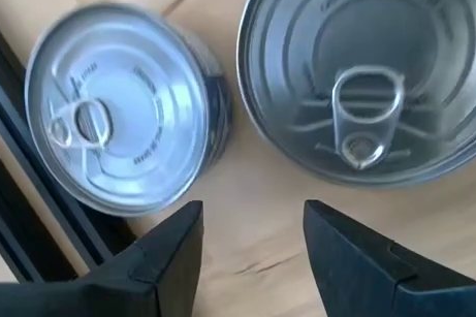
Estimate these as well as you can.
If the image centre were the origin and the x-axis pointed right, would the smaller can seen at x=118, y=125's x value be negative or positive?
negative
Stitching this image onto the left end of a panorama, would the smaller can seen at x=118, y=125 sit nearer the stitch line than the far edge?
no
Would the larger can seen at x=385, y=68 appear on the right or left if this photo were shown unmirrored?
right
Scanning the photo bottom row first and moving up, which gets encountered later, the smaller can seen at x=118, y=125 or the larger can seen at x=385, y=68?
the larger can
